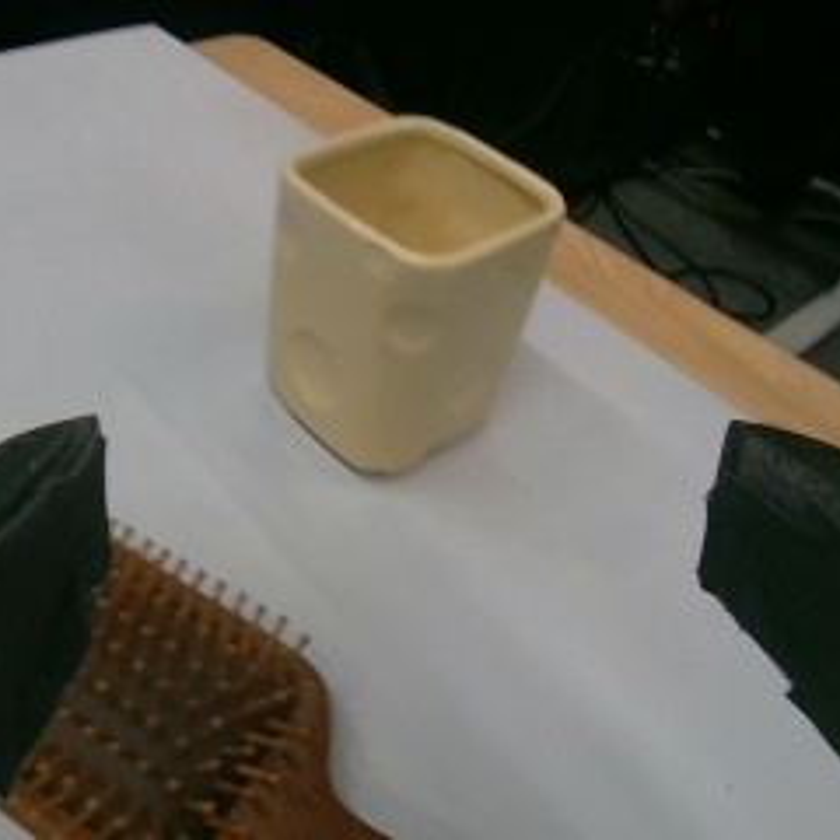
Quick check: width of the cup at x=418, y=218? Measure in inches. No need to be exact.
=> around 4 in
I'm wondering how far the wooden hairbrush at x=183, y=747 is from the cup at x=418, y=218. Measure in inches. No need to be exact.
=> around 9 in
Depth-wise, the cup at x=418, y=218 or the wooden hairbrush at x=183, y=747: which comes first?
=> the wooden hairbrush
